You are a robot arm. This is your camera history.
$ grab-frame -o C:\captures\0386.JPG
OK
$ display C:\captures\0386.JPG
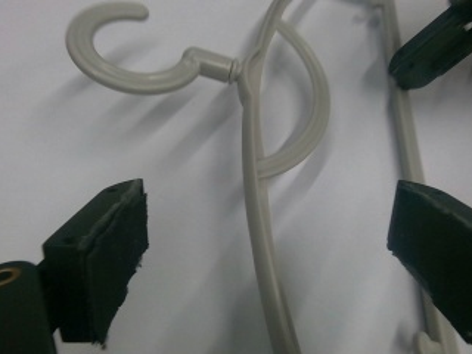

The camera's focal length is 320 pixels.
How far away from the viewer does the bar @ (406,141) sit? The bar @ (406,141) appears at a camera distance of 18.5 centimetres.
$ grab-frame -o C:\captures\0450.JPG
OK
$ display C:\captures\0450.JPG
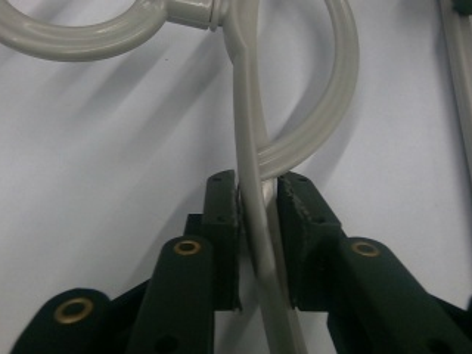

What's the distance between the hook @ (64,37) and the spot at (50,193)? distance from the hook @ (64,37) to the spot at (50,193) is roughly 6.3 centimetres
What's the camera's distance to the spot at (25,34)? The depth of the spot at (25,34) is 8.0 centimetres.
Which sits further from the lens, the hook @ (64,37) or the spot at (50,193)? Of the spot at (50,193) and the hook @ (64,37), the one sitting further away is the spot at (50,193).
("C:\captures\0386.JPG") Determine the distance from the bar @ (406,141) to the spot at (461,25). The estimated distance from the spot at (461,25) to the bar @ (406,141) is 6.3 centimetres.
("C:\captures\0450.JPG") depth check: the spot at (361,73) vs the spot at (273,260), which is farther Between the spot at (361,73) and the spot at (273,260), the greater distance from the camera belongs to the spot at (361,73).
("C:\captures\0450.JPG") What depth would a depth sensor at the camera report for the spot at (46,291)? From where the picture was taken, the spot at (46,291) is about 10.7 centimetres away.
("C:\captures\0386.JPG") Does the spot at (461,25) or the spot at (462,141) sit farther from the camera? Between the spot at (462,141) and the spot at (461,25), the one that lies farther from the camera is the spot at (462,141).
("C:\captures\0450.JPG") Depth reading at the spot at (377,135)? The camera sees the spot at (377,135) at a depth of 13.1 centimetres.
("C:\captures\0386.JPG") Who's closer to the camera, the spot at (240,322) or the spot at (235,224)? Measured from the camera, the closer of the spot at (240,322) and the spot at (235,224) is the spot at (240,322).
